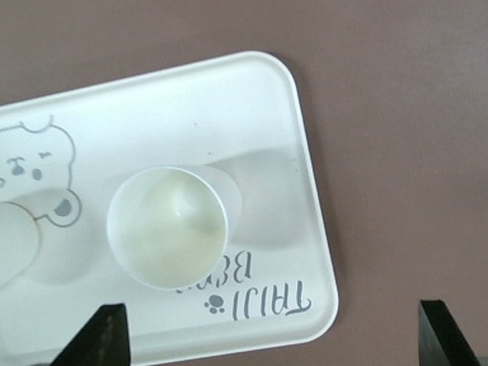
Along the horizontal axis of the image, is the cup left or right of the tray at pixel column 52, row 154? Answer: Right.
In the image, should the tray at pixel column 52, row 154 move up or down to reach the cup? Answer: Down.
